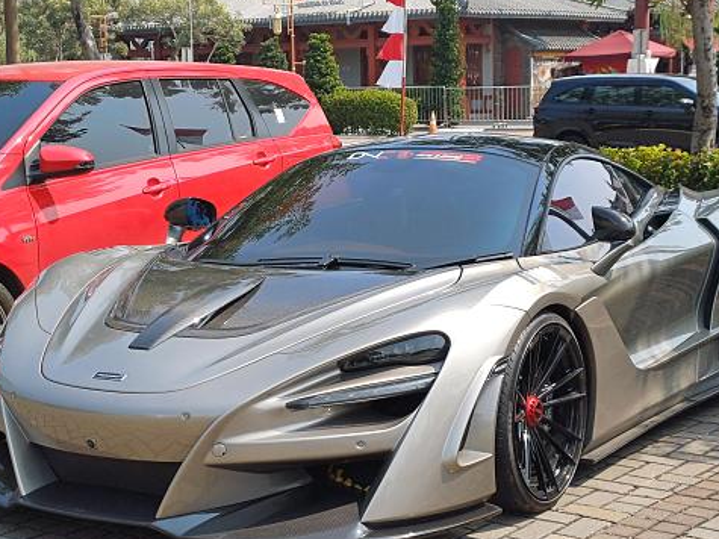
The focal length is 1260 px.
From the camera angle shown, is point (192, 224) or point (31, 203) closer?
point (192, 224)

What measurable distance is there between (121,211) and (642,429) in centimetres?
350

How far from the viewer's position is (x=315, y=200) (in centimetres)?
542

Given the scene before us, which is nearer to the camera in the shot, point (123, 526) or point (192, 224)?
point (123, 526)

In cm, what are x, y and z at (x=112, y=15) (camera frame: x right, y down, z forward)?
(-991, -1018, 5099)

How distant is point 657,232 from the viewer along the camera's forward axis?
569cm

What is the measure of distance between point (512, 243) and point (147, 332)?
1463 millimetres

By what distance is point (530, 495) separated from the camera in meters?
4.44

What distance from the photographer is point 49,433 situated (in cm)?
427

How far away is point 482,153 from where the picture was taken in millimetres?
5424

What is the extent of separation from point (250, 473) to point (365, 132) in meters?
31.2

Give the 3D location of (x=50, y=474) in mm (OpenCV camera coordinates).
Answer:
(-1073, 713, 4385)

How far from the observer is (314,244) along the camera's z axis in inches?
200

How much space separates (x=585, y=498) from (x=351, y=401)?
126 cm

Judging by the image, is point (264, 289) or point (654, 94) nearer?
point (264, 289)

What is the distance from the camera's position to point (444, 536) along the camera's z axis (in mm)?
4367

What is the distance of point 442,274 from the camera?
461 centimetres

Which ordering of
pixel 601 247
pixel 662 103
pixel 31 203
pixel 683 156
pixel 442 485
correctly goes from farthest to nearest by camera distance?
pixel 662 103, pixel 683 156, pixel 31 203, pixel 601 247, pixel 442 485

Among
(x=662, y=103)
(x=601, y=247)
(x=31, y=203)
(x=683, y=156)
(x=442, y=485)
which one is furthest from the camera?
(x=662, y=103)

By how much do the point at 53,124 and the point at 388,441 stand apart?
3962 mm

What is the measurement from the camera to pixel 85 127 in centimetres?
742

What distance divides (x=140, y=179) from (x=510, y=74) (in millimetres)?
39456

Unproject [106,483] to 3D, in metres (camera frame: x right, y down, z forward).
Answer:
(-0.85, 0.72, 4.25)
